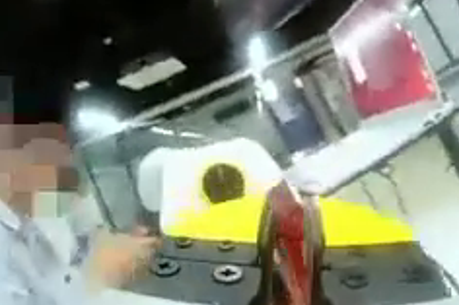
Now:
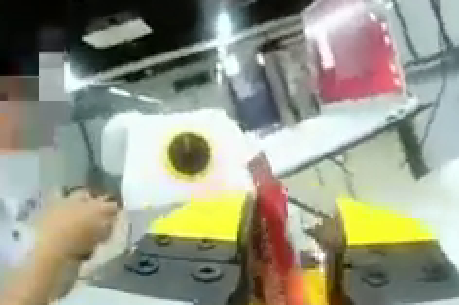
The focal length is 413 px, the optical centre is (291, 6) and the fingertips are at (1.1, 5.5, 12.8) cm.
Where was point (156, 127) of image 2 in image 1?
[189, 160]
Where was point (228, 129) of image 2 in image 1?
[258, 156]
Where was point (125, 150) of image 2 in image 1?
[161, 186]
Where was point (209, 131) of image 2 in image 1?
[240, 160]
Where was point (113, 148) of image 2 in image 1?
[149, 185]
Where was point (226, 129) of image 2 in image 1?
[256, 156]
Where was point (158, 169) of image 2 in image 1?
[193, 201]
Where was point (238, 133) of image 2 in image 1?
[267, 158]
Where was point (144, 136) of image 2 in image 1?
[178, 171]
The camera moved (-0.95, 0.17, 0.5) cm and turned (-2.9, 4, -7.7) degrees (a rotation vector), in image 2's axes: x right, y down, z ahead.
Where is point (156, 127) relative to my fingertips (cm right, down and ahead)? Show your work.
In image 1: (189, 160)
Lens distortion: large, but it mostly cancels out here
Without the rotation = (189, 160) rotated by (2.9, -4, 7.7) degrees = (141, 123)
Parallax in x = 141 - 156 = -15 px
Pixels from centre = 141 - 291 = -150 px
Depth = (focal length * move right - pixels from centre * move ahead) / parallax = (413 * (-0.95) - (-150) * 0.5) / (-15) = (-392.35 - (-75)) / (-15) = -317.35 / (-15) = 21.2 cm
Right of the camera: about -7.4 cm
Down from the camera: about 6.6 cm
Offset = (right, down, depth) - fingertips = (-7.4, 6.6, 21.2) - (1.1, 5.5, 12.8) = (-8.5, 1.1, 8.4) cm
Between the fingers? no
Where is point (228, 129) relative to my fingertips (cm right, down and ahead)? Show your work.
In image 1: (258, 156)
Lens distortion: small
Without the rotation = (258, 156) rotated by (2.9, -4, 7.7) degrees = (211, 126)
Parallax in x = 211 - 228 = -17 px
Pixels from centre = 211 - 291 = -80 px
Depth = (focal length * move right - pixels from centre * move ahead) / parallax = (413 * (-0.95) - (-80) * 0.5) / (-17) = (-392.35 - (-40)) / (-17) = -352.35 / (-17) = 20.7 cm
Right of the camera: about -3.3 cm
Down from the camera: about 6.4 cm
Offset = (right, down, depth) - fingertips = (-3.3, 6.4, 20.7) - (1.1, 5.5, 12.8) = (-4.4, 0.9, 7.9) cm
Between the fingers? no
